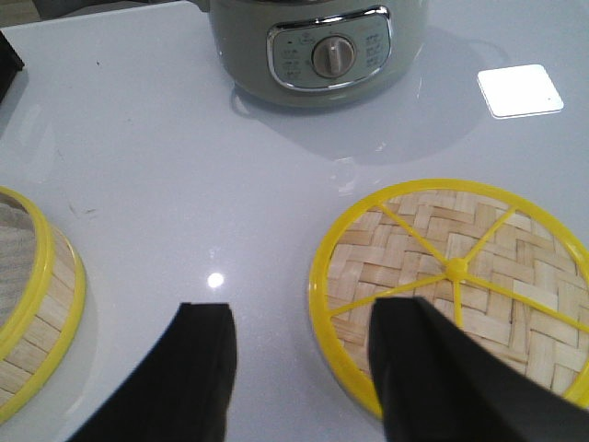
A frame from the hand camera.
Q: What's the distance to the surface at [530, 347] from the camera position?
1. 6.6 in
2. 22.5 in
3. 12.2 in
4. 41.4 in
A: 3.
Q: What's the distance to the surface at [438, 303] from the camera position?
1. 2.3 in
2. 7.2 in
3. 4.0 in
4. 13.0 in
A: 4.
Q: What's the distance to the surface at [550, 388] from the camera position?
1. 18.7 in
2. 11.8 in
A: 2.
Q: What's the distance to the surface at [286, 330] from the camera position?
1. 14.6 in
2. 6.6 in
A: 1.
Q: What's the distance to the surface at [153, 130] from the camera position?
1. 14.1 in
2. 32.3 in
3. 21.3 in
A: 3.
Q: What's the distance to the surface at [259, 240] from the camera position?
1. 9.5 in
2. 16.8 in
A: 2.
